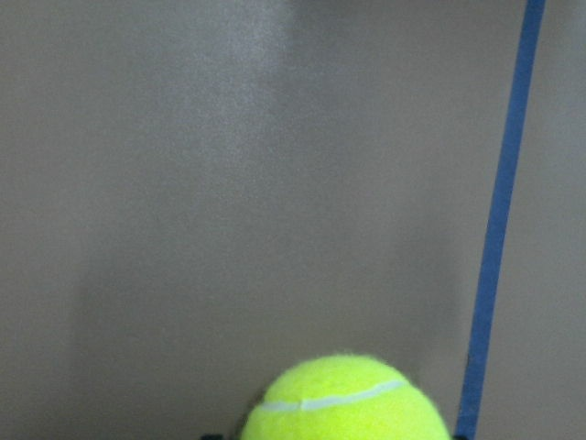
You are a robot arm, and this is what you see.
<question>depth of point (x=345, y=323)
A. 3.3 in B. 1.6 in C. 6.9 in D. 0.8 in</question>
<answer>C</answer>
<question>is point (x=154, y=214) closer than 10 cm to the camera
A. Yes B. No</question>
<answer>B</answer>
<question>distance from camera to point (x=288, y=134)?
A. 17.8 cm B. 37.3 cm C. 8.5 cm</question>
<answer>A</answer>
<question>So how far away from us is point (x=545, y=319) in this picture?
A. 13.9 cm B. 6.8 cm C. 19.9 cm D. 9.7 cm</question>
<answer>C</answer>
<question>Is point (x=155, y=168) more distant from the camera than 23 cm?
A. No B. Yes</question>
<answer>A</answer>
